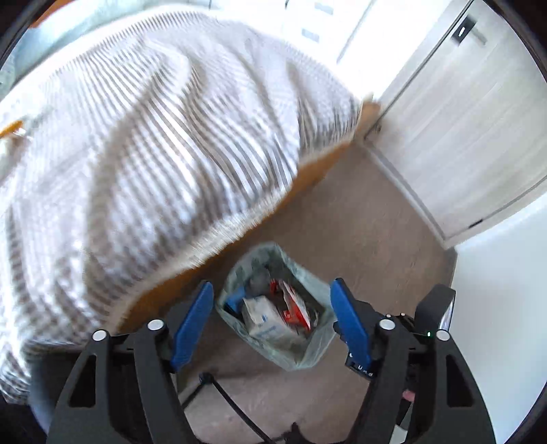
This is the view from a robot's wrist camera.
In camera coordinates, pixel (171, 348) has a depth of 66 mm.
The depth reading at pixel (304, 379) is 549 mm.
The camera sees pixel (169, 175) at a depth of 200 mm.
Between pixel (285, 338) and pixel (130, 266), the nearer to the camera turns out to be pixel (130, 266).
